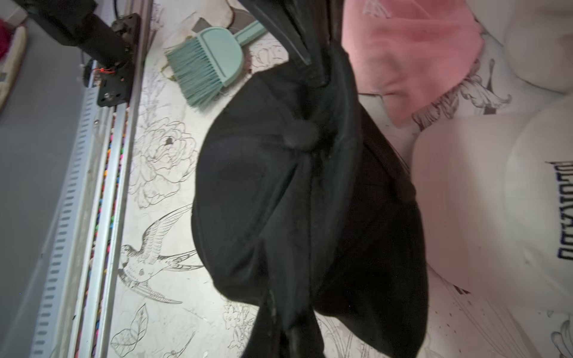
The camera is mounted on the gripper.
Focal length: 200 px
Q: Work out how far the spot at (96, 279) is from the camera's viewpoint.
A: Around 11.8 in
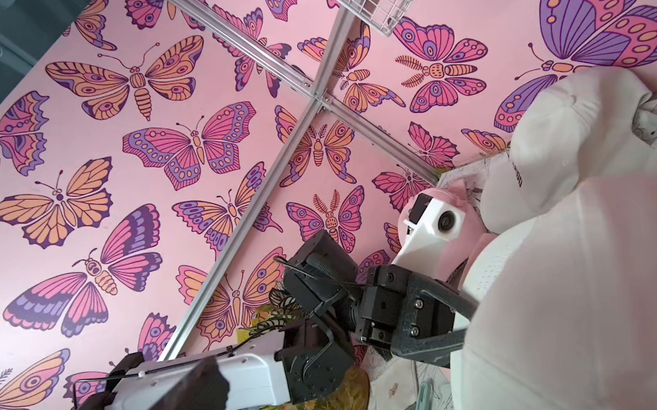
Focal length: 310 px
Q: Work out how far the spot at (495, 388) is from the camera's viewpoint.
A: Around 3.6 in
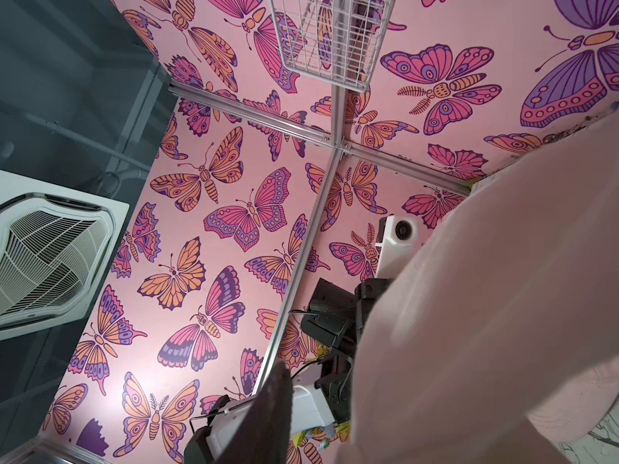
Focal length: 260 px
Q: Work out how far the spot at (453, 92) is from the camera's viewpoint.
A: Around 17.6 in
